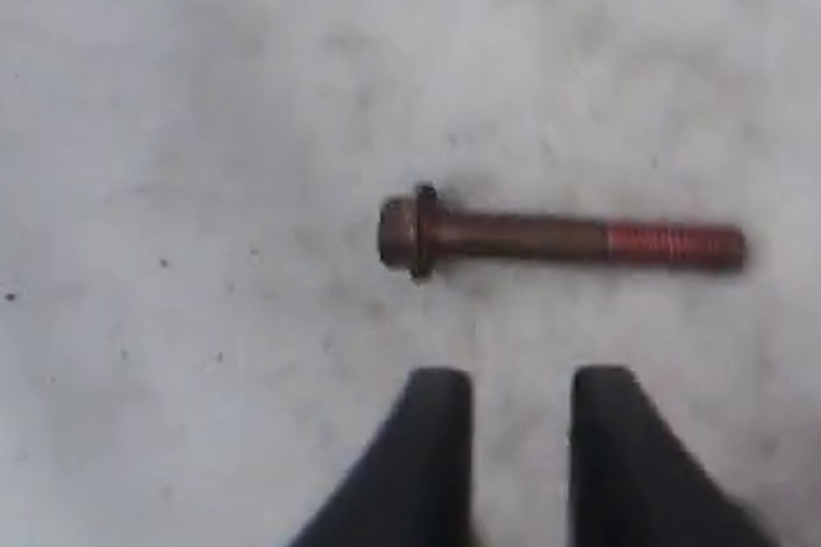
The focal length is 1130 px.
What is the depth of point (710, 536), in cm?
8.3
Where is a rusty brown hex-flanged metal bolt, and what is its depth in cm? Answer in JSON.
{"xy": [423, 232], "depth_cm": 22.9}
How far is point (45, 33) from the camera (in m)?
0.264
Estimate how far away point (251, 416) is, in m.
0.252
